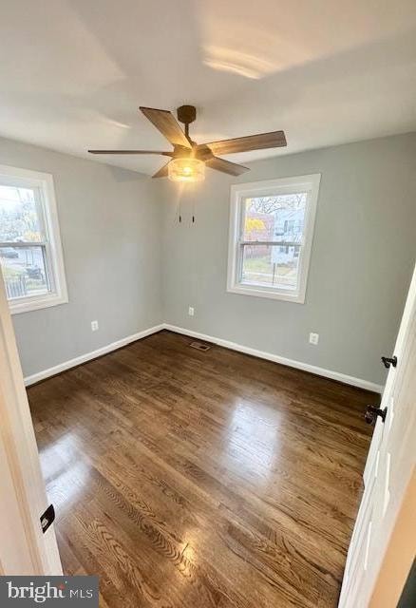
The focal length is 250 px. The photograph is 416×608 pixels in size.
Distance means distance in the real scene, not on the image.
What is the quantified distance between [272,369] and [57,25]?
121 inches

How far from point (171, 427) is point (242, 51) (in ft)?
7.95

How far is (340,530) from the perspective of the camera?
1.35m

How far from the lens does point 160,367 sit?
298 cm

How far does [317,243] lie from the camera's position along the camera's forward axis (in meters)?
2.56

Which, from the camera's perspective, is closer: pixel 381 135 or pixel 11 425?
pixel 11 425

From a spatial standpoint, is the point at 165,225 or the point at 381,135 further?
the point at 165,225

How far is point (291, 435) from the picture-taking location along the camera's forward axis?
1.99 m

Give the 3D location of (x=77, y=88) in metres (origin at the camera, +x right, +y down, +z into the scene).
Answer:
(-0.78, -1.28, 1.48)

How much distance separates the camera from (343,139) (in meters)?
2.17

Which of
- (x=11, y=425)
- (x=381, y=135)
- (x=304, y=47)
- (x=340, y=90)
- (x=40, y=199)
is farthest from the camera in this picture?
(x=40, y=199)

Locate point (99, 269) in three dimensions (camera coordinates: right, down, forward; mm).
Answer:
(-1334, -425, 3047)

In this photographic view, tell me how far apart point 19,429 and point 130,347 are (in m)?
3.01

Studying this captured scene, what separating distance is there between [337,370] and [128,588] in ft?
7.98

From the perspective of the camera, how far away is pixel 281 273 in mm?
2912

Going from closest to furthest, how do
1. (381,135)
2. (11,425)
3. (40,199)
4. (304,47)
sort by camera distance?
1. (11,425)
2. (304,47)
3. (381,135)
4. (40,199)

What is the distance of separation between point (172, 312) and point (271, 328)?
1.62 m

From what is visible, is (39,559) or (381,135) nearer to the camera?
(39,559)

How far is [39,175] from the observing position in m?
2.40

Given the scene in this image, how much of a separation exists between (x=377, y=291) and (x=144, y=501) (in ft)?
8.22

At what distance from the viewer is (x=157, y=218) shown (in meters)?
3.60

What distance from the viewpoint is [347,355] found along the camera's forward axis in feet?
8.56

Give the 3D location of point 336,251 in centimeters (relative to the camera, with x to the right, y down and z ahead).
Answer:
(128, -52, 247)
